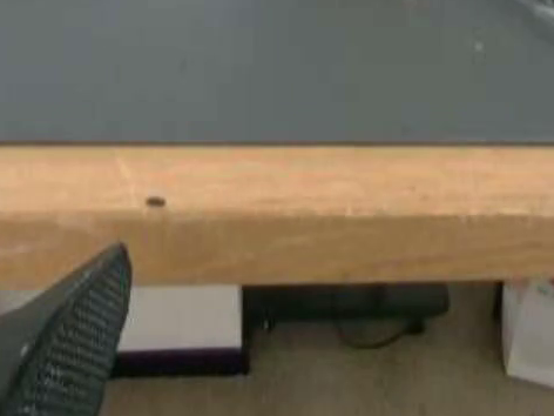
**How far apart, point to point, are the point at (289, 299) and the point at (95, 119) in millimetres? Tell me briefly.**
Approximately 1019 millimeters.

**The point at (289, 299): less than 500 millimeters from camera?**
No

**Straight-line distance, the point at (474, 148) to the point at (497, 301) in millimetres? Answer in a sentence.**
I get 1171 millimeters.

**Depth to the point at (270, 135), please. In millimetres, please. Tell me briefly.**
Roughly 205 millimeters from the viewpoint.

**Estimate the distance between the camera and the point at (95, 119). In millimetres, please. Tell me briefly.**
Roughly 214 millimeters from the viewpoint.

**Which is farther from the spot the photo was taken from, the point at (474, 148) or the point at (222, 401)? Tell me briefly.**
Farther: the point at (222, 401)

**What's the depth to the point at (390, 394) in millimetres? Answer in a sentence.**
The point at (390, 394) sits about 1119 millimeters away.

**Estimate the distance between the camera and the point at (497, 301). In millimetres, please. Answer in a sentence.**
It's roughly 1276 millimeters from the lens.

